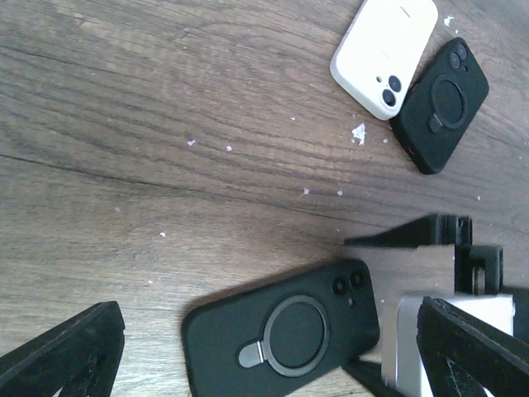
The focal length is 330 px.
For the ringed black case seen at (443,102) to be centred across the width of the image, it must move to the left.
For the ringed black case seen at (443,102) to end up where the phone seen at (377,55) is, the camera-frame move is 0.079 metres left, 0.030 metres up and 0.038 metres back.
